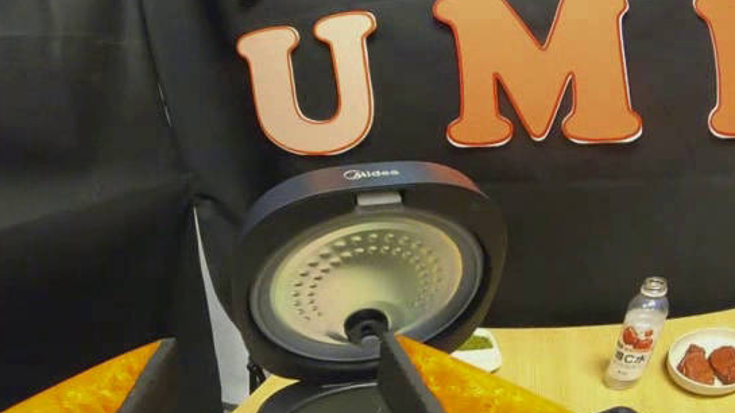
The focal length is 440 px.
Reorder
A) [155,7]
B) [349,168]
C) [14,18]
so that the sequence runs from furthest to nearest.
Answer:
1. [155,7]
2. [14,18]
3. [349,168]

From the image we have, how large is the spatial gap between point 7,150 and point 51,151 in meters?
0.10

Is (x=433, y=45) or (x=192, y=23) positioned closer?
(x=433, y=45)

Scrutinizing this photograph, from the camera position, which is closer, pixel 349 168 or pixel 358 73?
pixel 349 168

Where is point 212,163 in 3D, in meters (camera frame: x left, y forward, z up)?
(0.382, 1.011, 0.118)

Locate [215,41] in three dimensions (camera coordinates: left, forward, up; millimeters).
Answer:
(351, 910, 449)

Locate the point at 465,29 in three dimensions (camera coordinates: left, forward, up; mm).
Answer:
(-188, 688, 342)

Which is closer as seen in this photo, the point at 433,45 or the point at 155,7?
the point at 433,45

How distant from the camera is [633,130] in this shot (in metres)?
0.62

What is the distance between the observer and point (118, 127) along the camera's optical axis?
81.5cm

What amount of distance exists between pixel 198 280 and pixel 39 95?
0.69m

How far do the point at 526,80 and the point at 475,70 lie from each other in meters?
0.09

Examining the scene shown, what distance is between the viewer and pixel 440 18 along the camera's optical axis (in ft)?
2.29

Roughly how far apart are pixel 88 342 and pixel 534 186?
92.2 cm

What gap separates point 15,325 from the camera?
1.790ft

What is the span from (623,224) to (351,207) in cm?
59.5

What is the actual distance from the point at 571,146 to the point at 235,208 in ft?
2.60

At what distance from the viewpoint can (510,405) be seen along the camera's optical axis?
106 millimetres

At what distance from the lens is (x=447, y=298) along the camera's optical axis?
388 mm

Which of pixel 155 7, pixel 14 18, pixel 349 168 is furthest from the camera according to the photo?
pixel 155 7

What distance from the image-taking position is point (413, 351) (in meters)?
0.14

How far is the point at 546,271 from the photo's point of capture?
2.401 feet

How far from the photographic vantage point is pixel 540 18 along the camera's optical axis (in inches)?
25.13
